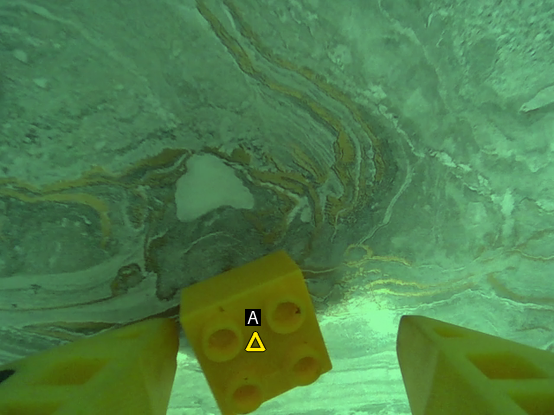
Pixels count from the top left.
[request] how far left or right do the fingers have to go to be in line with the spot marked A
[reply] Left by 0.7 cm.
